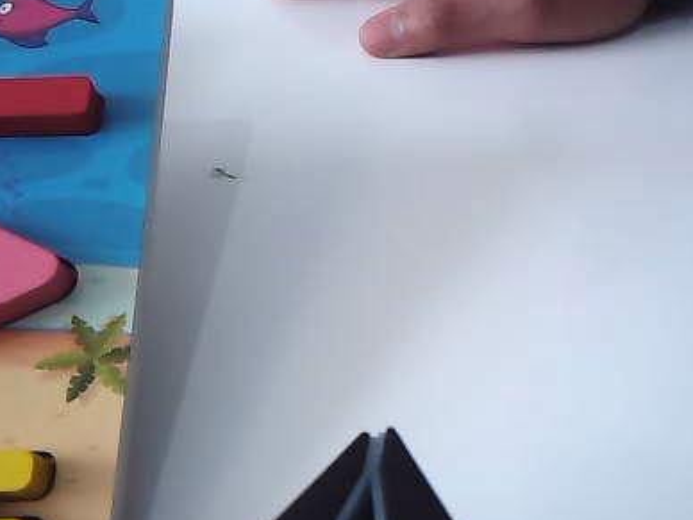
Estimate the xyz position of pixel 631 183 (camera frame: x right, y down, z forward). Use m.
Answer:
(0.094, -0.026, 0.263)

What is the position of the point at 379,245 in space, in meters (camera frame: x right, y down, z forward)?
(0.010, -0.004, 0.248)

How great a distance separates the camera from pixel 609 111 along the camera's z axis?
0.960ft

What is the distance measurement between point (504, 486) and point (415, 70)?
18.7 centimetres

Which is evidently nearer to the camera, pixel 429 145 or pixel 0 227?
pixel 0 227

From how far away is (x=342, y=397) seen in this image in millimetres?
205

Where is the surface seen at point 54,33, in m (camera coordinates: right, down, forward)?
(-0.075, -0.058, 0.223)

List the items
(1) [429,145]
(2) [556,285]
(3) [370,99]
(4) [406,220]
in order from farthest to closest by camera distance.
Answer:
1. (3) [370,99]
2. (1) [429,145]
3. (4) [406,220]
4. (2) [556,285]

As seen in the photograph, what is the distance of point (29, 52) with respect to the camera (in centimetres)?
22.1

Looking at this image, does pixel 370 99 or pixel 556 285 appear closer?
pixel 556 285

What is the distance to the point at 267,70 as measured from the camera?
0.325m

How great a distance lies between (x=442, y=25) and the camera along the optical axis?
0.314 m

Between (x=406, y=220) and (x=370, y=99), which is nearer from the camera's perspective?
(x=406, y=220)

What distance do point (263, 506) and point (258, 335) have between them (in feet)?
0.179

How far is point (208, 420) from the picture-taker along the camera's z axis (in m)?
0.204

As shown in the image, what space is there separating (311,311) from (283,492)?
0.059 meters

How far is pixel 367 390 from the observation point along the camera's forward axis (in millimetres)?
207

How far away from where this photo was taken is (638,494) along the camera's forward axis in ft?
0.582

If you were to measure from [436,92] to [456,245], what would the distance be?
0.282ft

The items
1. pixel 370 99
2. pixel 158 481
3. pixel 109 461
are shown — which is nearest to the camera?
pixel 109 461

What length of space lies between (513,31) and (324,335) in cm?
16.0

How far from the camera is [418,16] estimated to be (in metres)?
0.315

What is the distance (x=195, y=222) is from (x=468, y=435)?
0.380ft
